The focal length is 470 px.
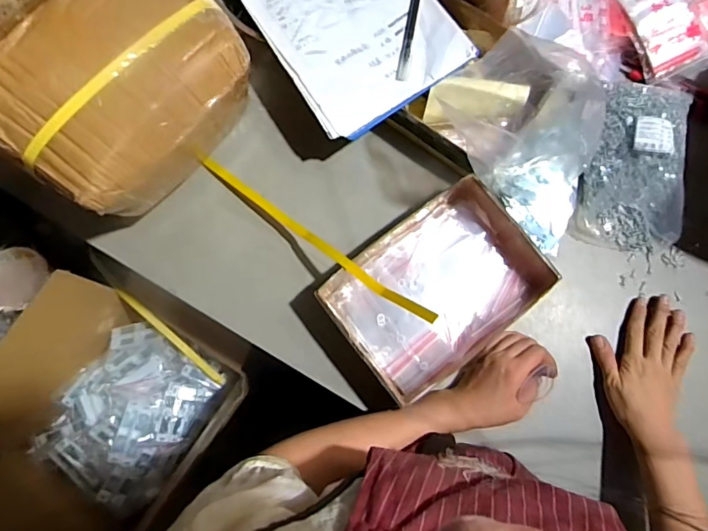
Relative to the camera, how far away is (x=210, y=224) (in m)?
0.651

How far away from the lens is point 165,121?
0.497m

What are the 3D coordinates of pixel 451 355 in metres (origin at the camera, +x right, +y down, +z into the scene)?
(0.123, 0.112, 0.582)

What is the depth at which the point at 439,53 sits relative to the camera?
0.595 meters

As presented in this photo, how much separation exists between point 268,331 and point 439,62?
411 mm

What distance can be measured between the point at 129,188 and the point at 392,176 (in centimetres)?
32.8

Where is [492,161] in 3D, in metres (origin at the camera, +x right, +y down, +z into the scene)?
(0.173, -0.129, 0.573)

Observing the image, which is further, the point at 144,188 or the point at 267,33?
the point at 267,33

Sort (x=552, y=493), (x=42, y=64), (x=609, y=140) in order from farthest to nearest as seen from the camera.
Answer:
(x=609, y=140)
(x=42, y=64)
(x=552, y=493)

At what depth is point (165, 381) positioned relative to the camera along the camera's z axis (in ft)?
2.680

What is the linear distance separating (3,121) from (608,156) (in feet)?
2.225

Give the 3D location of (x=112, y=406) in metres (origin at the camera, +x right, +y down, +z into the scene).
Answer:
(-0.380, 0.225, 0.786)

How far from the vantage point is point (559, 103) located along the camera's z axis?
597mm

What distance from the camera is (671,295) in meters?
0.605

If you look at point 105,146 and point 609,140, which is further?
point 609,140

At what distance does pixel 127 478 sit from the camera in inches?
30.40

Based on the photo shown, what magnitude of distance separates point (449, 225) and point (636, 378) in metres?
0.298

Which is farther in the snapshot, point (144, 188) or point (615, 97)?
point (615, 97)

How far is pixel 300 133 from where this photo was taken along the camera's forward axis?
0.670m

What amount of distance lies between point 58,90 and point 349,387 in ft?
1.454

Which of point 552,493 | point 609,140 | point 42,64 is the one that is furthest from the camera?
point 609,140

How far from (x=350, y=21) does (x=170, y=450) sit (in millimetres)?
706

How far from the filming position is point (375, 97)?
0.592m
